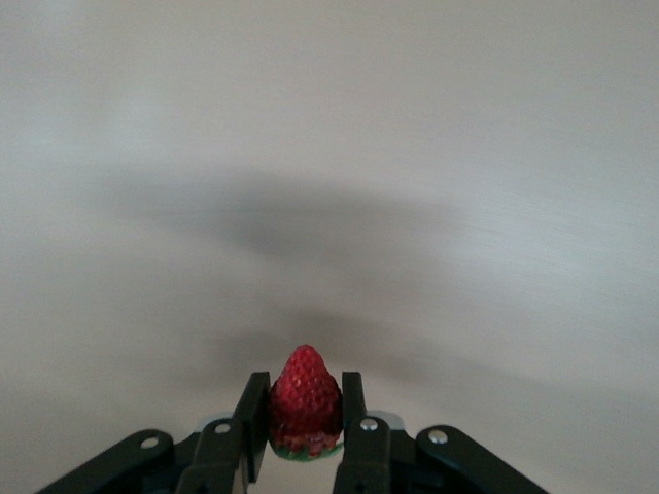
quick check: the spot at 207,305 or the strawberry closer to cam? Format: JSON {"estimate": "strawberry"}
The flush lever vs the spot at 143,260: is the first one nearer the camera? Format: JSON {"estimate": null}
